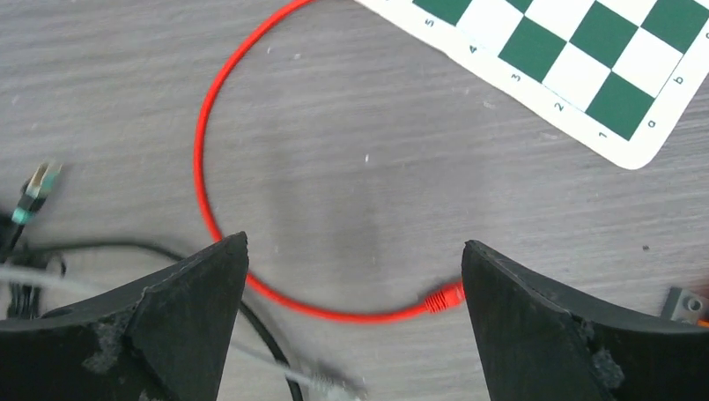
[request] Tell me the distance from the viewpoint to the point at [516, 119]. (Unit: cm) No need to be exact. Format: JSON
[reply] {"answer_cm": 27}
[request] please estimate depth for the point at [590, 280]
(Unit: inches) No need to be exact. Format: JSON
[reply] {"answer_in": 10}
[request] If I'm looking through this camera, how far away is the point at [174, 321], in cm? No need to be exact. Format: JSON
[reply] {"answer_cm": 9}
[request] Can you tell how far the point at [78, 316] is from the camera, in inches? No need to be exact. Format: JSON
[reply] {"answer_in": 3}
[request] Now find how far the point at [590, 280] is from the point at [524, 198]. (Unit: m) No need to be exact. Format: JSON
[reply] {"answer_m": 0.07}
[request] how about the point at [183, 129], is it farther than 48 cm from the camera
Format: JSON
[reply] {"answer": false}
